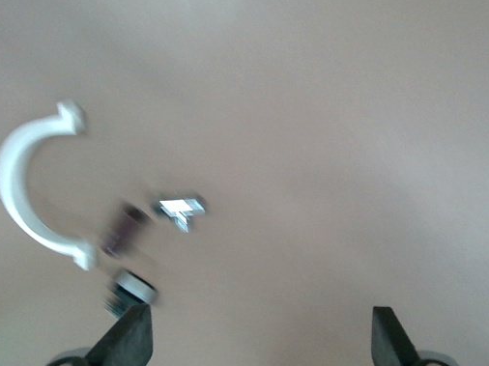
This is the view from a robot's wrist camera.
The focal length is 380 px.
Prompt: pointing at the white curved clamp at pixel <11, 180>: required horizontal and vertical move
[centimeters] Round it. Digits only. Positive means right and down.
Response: (-32, -4)

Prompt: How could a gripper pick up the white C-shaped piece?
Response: Pinch across its curved band.

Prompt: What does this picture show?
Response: A gripper's two dark fingers are above a plain beige surface holding a white C-shaped piece and a few small dark and silvery parts.

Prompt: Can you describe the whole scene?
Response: A plain, beige surface is seen from a gripper's camera, with the gripper's dark fingers at the bottom edge. On the left lie a white curved piece, a shiny silvery part, a dark brownish piece and a dark part with a pale face. The right side of the surface is empty, and the picture is somewhat blurry.

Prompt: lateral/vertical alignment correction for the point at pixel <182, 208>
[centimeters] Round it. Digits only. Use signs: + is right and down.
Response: (-11, -1)

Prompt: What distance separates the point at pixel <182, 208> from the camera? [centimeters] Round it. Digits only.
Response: 45

